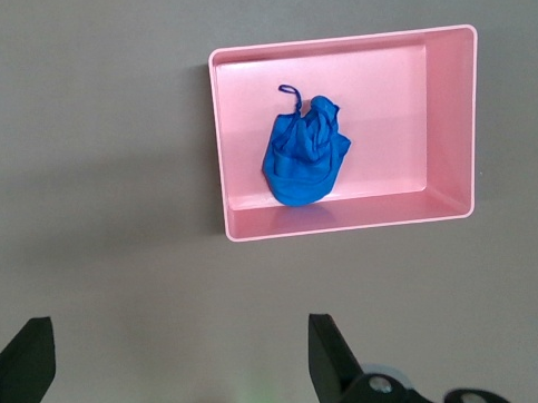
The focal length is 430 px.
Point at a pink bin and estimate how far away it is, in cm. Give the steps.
Location: (401, 86)
Edge pixels: (219, 146), (474, 121)
Apparent span = √((474 − 219)² + (146 − 121)²) = 256 px
True span ≈ 33.3 cm
Depth = focal length × true span / apparent span = 430 × 33.3 / 256 = 55.9 cm
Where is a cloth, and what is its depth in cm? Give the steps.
Location: (307, 148)
Edge pixels: (295, 205), (318, 96)
Apparent span = √((318 − 295)² + (205 − 96)²) = 111 px
True span ≈ 16.2 cm
Depth = focal length × true span / apparent span = 430 × 16.2 / 111 = 62.8 cm
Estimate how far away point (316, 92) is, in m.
0.613
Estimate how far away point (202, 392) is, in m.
0.707
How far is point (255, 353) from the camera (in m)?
0.694
